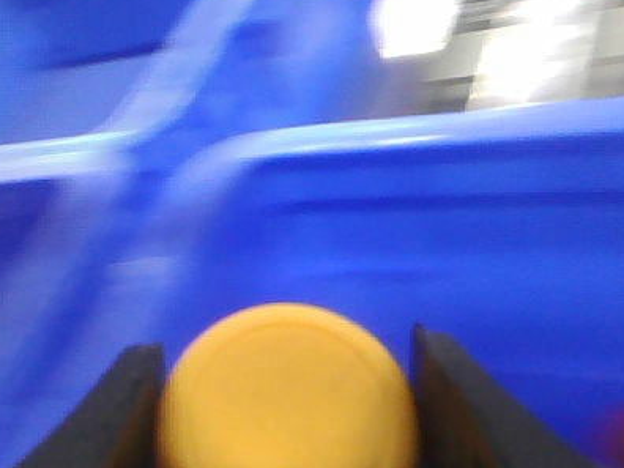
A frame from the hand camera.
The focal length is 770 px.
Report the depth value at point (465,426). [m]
0.090 m
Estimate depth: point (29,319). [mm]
303 mm
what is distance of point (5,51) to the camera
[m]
0.771 m
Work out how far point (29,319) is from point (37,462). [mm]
236 mm
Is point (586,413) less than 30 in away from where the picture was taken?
yes
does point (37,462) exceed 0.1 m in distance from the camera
no
